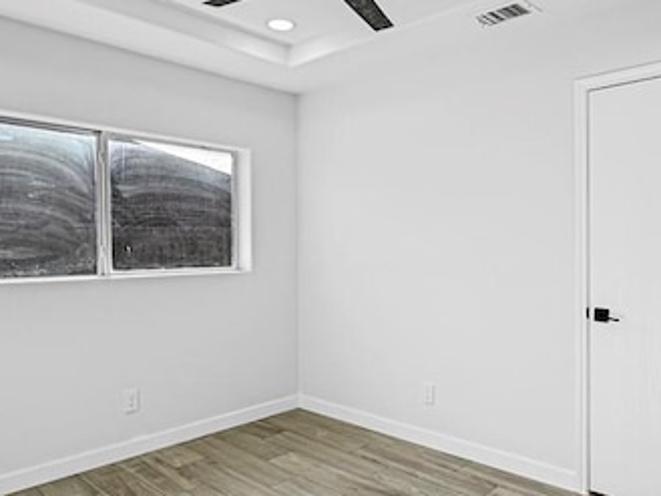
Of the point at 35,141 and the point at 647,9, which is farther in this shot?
the point at 35,141

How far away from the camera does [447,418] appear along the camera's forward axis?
3.57 m

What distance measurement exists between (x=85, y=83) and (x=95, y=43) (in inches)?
10.1

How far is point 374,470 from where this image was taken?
10.9 ft

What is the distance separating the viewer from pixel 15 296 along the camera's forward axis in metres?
3.22

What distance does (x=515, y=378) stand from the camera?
10.5 ft

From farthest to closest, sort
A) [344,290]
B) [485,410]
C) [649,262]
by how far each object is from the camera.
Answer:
[344,290], [485,410], [649,262]

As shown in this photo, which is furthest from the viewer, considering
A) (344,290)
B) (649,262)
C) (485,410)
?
(344,290)

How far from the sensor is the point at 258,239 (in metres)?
4.39

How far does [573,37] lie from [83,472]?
12.3ft

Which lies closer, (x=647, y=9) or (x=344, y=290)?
(x=647, y=9)

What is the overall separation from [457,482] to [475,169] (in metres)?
1.86

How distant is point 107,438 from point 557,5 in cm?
358

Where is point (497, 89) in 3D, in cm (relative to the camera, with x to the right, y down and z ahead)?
(102, -95, 328)

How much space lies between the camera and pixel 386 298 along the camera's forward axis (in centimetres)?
397

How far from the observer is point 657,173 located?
2612 mm

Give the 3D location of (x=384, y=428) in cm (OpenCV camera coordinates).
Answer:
(41, 130, 395)

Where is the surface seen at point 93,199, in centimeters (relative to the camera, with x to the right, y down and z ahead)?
(-142, -29, 361)

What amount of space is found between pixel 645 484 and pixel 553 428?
53 cm

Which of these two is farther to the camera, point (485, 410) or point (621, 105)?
point (485, 410)

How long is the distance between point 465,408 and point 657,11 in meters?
2.48

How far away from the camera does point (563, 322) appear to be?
117 inches

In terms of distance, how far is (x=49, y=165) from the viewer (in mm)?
3406
